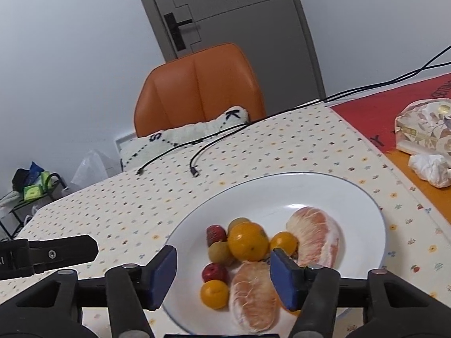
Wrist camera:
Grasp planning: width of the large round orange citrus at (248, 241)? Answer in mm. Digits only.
37
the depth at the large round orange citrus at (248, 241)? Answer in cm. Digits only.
25.8
